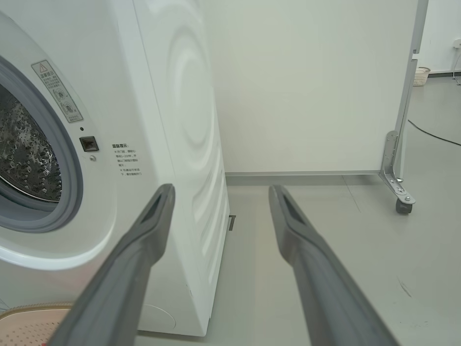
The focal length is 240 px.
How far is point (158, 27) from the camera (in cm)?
31.6
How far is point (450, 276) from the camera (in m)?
0.556
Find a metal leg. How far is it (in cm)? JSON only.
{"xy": [404, 203], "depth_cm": 74.1}
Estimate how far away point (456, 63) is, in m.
2.366
